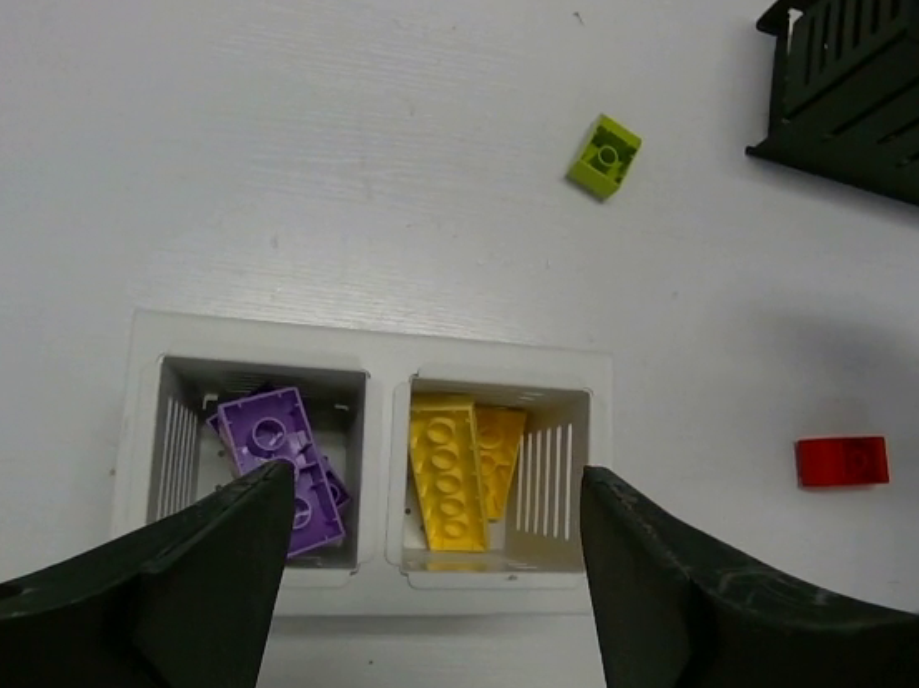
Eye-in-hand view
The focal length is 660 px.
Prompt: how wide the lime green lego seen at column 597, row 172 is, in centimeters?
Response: About 3.2 centimetres

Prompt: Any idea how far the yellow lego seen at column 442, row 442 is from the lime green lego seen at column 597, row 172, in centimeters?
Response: About 21.5 centimetres

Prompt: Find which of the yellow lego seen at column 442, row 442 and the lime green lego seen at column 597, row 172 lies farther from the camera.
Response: The lime green lego

